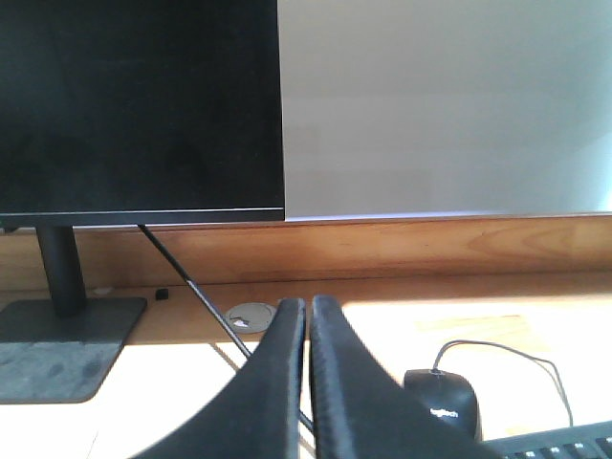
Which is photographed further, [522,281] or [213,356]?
[522,281]

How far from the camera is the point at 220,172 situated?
1.371 feet

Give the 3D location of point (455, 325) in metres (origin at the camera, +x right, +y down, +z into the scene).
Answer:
(0.169, 0.130, 0.545)

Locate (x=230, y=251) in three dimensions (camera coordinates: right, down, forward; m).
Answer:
(-0.105, 0.053, 0.635)

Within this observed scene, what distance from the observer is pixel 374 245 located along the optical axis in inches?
25.30

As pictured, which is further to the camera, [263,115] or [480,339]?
[480,339]

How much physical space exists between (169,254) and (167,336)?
0.317ft

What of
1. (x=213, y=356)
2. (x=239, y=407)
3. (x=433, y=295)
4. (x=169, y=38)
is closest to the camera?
(x=239, y=407)

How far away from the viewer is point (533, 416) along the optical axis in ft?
1.368

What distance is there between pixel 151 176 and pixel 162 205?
0.089 feet

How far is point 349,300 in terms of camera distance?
1.972 ft

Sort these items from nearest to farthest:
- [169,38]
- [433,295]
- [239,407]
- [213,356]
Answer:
[239,407] → [169,38] → [213,356] → [433,295]

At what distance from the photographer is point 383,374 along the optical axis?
0.083m

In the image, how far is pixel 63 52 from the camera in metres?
0.386

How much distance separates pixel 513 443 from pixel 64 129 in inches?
17.03

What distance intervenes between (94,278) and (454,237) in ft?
1.610

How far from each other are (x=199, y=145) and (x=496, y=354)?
370 mm

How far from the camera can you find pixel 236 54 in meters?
0.390

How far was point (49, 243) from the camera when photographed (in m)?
0.530

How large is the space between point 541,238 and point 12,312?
0.685 metres

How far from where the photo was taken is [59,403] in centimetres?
43.2

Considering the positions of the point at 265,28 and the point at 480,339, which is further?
the point at 480,339

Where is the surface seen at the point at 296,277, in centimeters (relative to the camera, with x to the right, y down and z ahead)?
(-1.6, 9.0, 65.2)
